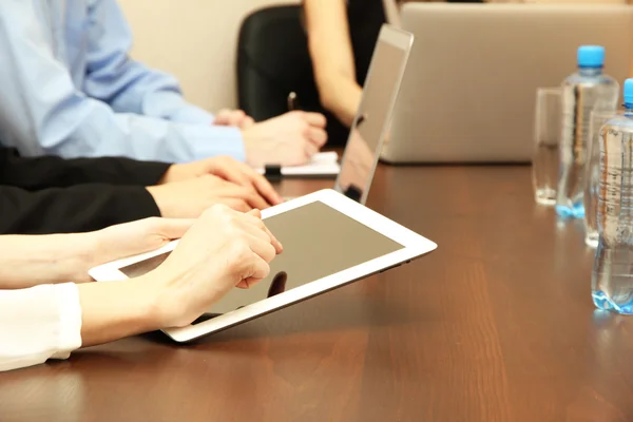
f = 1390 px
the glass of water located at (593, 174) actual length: 14 cm
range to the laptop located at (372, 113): 151 cm
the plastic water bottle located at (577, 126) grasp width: 6 cm
